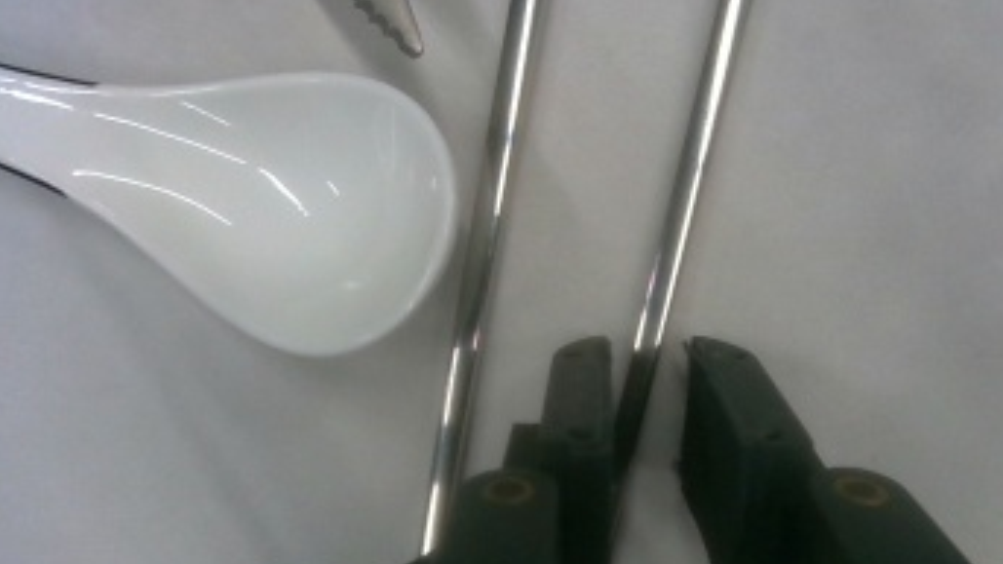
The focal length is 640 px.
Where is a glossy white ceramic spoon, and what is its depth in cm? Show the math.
Position in the image: (273, 179)
Edge pixels: (209, 304), (217, 82)
Apparent span = sqrt((217 - 209)^2 + (304 - 82)^2) = 222 px
Physical span: about 3.5 cm
Distance = focal length * physical span / apparent span = 640 * 3.5 / 222 = 10.1 cm
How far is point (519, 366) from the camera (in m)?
0.11
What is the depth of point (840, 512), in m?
0.06
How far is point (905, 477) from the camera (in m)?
0.11
